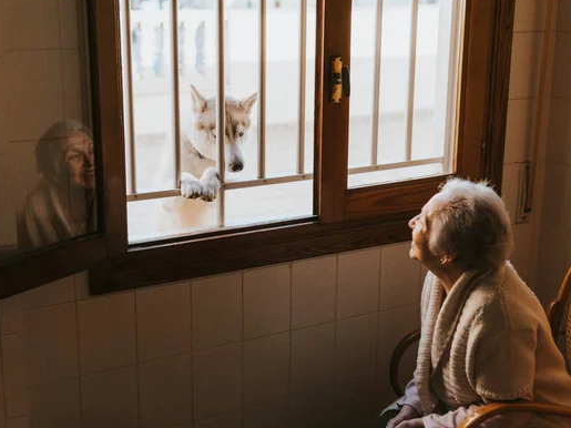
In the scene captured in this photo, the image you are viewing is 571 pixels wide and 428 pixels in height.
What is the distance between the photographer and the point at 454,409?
220 centimetres

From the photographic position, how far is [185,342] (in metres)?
2.51

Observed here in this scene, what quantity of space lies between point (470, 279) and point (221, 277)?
0.73 metres

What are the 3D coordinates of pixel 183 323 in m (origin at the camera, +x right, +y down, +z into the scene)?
(-0.28, 0.30, 2.50)

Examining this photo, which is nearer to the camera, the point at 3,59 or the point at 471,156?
the point at 3,59

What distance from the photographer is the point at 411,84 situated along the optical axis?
9.00 ft

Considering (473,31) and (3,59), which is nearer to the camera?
(3,59)

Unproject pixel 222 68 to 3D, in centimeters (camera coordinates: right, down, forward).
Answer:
(-17, -40, 248)

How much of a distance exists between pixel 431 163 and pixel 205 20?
88 cm

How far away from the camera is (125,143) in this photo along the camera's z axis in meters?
2.43

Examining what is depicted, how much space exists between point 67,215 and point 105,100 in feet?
0.96

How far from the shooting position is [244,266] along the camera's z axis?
2.54 m

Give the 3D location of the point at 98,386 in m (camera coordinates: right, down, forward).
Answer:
(-0.50, 0.46, 2.41)

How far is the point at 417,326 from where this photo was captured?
2924mm

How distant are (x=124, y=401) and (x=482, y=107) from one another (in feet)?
4.62

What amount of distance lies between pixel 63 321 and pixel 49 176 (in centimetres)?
43

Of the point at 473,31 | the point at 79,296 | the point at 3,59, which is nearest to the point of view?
the point at 3,59

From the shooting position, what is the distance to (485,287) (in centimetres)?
210

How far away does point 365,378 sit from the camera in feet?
9.38

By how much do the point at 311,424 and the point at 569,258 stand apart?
1022mm

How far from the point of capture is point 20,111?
199 cm

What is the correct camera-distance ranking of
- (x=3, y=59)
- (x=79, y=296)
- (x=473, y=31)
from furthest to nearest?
(x=473, y=31)
(x=79, y=296)
(x=3, y=59)
